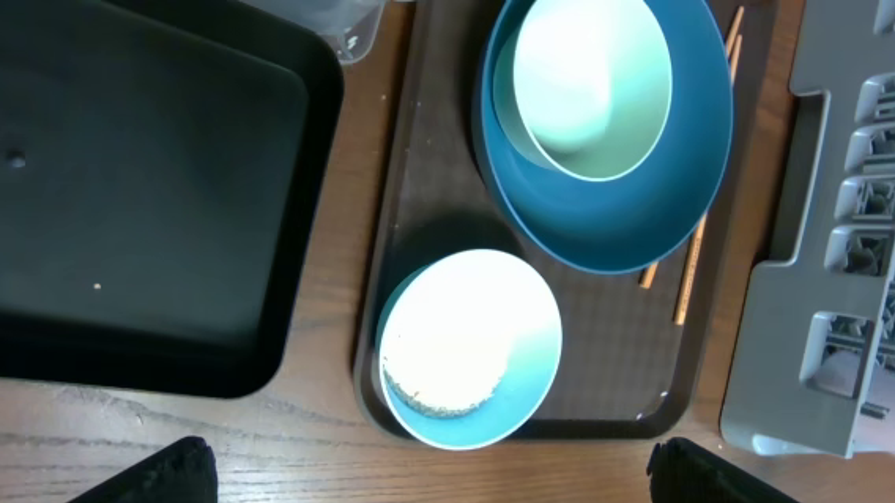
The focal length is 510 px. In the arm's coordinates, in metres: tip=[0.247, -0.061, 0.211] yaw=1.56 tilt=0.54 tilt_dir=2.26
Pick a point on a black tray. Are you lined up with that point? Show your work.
Black tray: pixel (133, 115)
Going straight down, the gripper lands at: (270, 303)
Error right in the image ≈ -0.063 m
Error up in the image ≈ 0.097 m
Image right, in the arm's axes = (cos(yaw), sin(yaw)) = (cos(1.56), sin(1.56)) = (0.011, 1.000)
Image up, in the arm's axes = (-sin(yaw), cos(yaw)) = (-1.000, 0.011)
Move = error right × image right + error up × image up = -0.063 × (0.011, 1.000) + 0.097 × (-1.000, 0.011) = (-0.098, -0.062) m
Goal = tip + move = (0.247, -0.061) + (-0.098, -0.062) = (0.149, -0.123) m
Length of the move = √((-0.098)² + (-0.062)²) = 0.116 m
Lined up (within 0.02 m)? 0.116 ≥ 0.02, so no
